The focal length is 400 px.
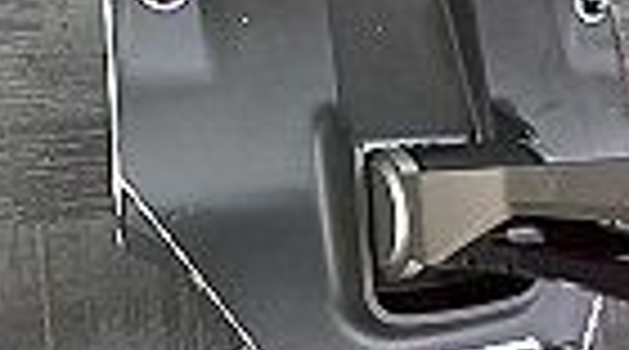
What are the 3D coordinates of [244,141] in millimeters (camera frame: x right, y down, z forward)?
(-70, -33, 402)

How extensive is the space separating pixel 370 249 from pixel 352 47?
0.818 ft

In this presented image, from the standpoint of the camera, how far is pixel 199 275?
0.367m

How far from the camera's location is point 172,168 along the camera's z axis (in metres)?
0.379

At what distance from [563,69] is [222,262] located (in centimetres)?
49.0

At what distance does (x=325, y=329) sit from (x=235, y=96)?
251 mm

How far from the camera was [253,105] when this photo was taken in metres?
0.411

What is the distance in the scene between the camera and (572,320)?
48.1cm

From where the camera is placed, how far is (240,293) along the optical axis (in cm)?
37.8

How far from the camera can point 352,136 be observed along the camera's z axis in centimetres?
39.6

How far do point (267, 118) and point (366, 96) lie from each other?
13.3 cm

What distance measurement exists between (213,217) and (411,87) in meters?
0.287

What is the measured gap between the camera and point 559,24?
0.548 meters

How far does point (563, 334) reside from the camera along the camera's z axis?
1.560 feet

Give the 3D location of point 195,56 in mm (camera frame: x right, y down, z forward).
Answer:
(-118, -118, 402)

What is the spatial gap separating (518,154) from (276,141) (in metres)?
0.248

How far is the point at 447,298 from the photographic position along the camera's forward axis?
440 mm

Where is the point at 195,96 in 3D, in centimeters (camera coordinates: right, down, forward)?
(-11.7, -7.7, 39.6)
